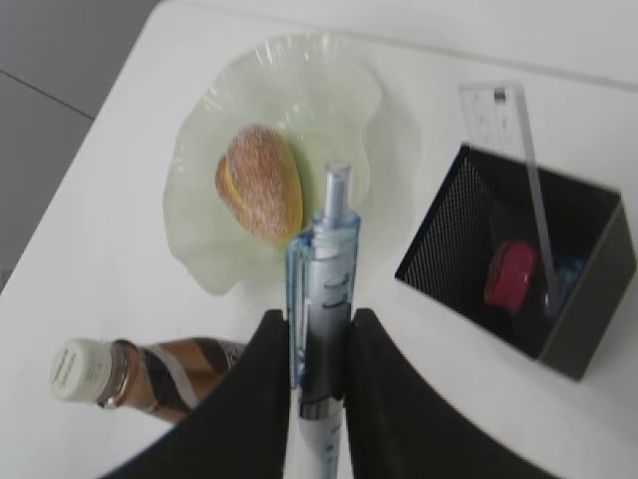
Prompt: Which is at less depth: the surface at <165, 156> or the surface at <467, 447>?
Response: The nearer one is the surface at <467, 447>.

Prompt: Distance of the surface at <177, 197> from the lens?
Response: Maybe 44.6 centimetres.

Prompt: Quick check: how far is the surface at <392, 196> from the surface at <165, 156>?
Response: Estimated: 30.7 centimetres.

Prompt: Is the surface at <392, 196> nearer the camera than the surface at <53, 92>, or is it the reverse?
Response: I'd say the surface at <392, 196>.

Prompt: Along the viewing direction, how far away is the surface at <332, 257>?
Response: The surface at <332, 257> sits about 10.5 centimetres away.

